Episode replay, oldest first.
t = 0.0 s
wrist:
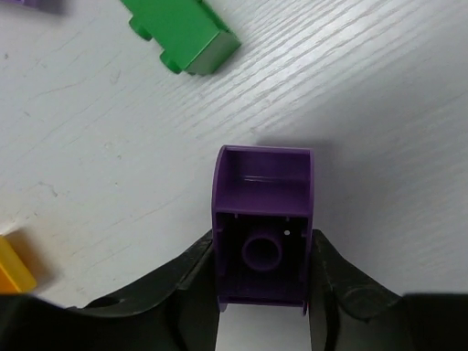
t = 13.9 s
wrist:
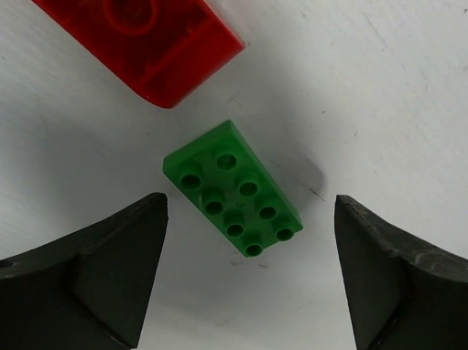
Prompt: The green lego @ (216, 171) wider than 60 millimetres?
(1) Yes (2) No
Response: 2

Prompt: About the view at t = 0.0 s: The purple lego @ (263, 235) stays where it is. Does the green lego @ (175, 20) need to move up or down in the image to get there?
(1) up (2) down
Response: 2

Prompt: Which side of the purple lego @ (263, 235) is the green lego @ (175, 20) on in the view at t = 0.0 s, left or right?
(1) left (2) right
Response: 1

